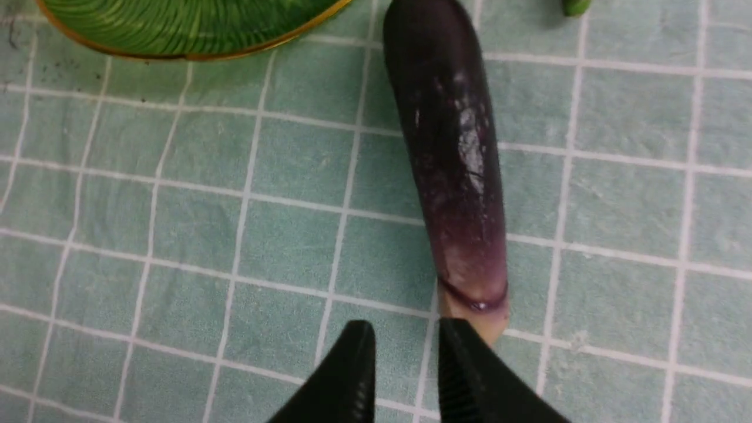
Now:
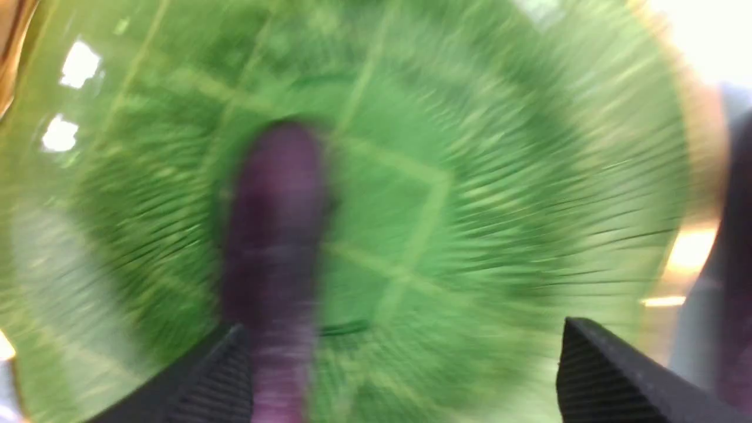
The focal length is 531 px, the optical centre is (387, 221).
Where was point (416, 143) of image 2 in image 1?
out of view
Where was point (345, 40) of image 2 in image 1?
out of view
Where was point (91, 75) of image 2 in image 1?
out of view
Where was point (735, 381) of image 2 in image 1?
out of view
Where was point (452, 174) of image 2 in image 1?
out of view
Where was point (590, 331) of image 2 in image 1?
on the gripper
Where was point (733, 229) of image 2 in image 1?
out of view
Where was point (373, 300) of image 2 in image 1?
out of view
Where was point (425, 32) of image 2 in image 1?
out of view
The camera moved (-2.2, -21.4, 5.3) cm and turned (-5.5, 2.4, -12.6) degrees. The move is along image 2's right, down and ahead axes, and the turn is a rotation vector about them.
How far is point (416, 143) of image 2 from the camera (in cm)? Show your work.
Match in image 1: out of view, so can't triangulate
Depth by eye ≈ 20.8 cm
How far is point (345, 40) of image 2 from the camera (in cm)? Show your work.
Match in image 1: out of view, so can't triangulate
Depth by eye ≈ 21.2 cm
